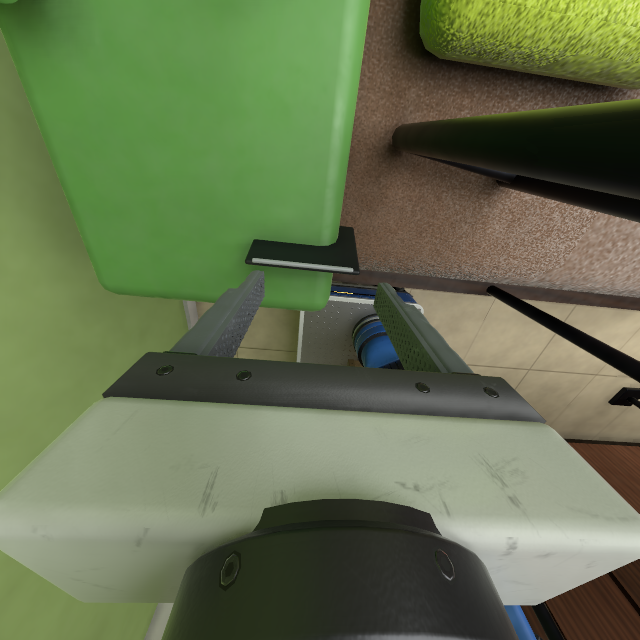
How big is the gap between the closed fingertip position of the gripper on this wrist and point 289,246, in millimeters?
160

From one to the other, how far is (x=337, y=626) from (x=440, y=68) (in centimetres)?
67.0

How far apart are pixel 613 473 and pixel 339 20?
271.3 centimetres

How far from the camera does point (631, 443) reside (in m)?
1.911

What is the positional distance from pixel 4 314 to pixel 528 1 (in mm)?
1038

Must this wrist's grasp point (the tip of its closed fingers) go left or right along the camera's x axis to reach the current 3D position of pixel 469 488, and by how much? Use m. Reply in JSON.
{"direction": "right", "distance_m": 0.031}

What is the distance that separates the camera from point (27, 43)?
24.0 centimetres

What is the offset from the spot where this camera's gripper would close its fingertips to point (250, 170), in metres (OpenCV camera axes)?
(-0.092, -0.168, 0.091)

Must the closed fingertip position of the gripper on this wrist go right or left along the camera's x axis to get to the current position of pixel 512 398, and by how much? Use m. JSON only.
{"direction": "right", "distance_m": 0.063}

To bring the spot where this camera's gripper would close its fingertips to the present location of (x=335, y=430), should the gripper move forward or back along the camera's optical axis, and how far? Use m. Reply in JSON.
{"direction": "back", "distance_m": 0.149}

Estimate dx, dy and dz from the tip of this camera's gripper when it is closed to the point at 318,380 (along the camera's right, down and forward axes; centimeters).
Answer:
(-0.1, 4.8, -13.3)

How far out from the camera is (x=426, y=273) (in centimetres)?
63.7

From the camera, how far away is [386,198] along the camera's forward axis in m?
0.519

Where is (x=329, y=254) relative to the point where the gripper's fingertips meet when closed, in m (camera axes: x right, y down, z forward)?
(0.013, -0.068, 0.127)

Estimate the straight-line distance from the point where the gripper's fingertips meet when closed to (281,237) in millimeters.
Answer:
173

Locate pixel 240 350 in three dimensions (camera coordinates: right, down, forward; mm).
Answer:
(-493, 189, 1402)

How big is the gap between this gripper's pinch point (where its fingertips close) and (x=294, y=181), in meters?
0.189

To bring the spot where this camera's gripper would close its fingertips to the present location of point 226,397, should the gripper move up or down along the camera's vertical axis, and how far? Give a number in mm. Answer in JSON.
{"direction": "down", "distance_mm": 50}

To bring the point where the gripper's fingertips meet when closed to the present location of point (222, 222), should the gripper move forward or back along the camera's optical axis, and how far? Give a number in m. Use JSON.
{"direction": "forward", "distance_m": 0.121}

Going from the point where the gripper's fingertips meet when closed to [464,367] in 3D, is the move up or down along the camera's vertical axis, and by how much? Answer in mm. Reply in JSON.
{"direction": "down", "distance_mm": 50}
